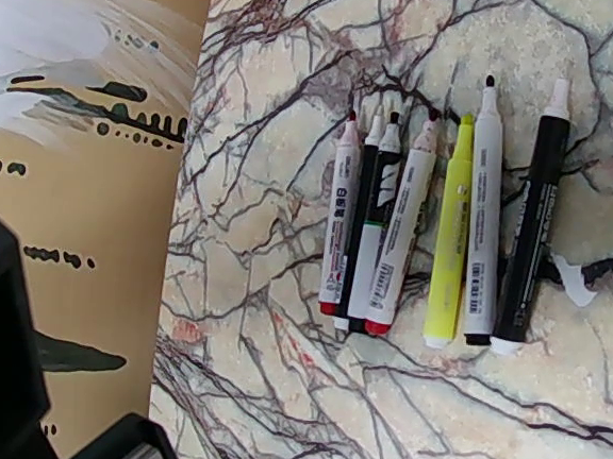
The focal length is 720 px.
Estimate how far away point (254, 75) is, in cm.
61.5
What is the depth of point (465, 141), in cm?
37.4
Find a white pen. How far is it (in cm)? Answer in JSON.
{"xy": [482, 258], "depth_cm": 34.2}
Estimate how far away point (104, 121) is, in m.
0.744
